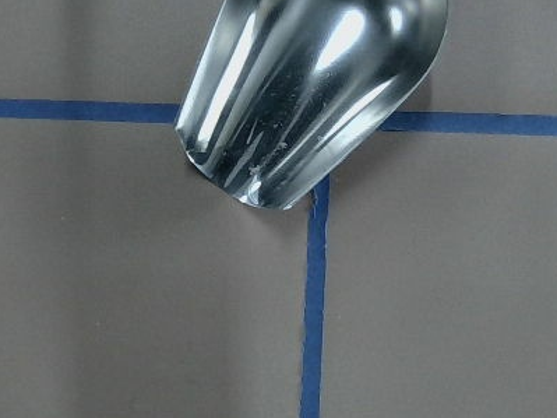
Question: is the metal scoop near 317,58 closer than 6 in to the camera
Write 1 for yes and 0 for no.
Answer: 0

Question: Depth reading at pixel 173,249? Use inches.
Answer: 13.1

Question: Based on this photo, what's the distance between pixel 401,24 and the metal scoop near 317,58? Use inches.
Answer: 1.6

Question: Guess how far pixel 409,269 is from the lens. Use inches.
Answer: 12.9

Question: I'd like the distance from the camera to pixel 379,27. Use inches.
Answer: 11.7

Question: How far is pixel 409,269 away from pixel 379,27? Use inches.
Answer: 4.7

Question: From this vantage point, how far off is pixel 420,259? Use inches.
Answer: 12.8

